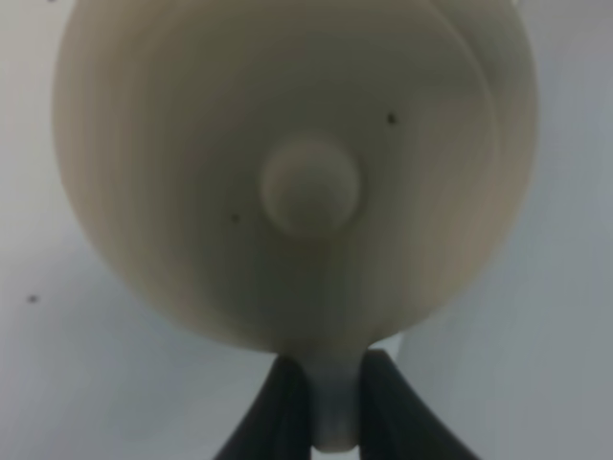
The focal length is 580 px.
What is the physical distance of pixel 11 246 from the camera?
0.185 m

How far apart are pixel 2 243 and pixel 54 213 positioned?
0.058 ft

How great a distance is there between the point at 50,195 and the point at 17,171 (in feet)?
0.042

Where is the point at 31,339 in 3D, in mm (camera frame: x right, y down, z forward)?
(-97, 38, 206)

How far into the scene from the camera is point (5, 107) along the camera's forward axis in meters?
0.164

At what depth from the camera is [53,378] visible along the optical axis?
219mm

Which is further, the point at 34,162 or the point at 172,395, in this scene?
the point at 172,395

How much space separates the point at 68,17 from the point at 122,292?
9.9cm

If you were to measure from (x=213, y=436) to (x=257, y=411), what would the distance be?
214 mm

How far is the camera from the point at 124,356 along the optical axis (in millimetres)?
234

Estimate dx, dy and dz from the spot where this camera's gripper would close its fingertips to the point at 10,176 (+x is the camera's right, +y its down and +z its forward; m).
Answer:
(-0.091, -0.046, 0.054)

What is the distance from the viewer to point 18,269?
19.1 cm

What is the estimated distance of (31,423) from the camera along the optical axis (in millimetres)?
223

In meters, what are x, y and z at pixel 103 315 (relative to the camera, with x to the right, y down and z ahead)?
(-0.076, 0.032, 0.219)

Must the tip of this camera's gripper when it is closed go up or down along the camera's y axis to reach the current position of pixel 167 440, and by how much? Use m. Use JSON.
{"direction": "down", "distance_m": 0.067}

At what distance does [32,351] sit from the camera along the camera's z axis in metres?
0.208

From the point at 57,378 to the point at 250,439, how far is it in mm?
162

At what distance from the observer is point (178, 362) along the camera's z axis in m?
0.253

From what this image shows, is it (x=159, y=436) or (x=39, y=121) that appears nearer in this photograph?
(x=39, y=121)

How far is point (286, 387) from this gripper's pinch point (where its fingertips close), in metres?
0.022

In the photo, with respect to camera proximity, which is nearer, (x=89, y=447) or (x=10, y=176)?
(x=10, y=176)

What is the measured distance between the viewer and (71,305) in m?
0.208

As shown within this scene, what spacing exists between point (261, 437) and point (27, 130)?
0.128 metres

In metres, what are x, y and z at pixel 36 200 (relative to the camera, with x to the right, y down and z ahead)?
(-0.084, -0.009, 0.183)
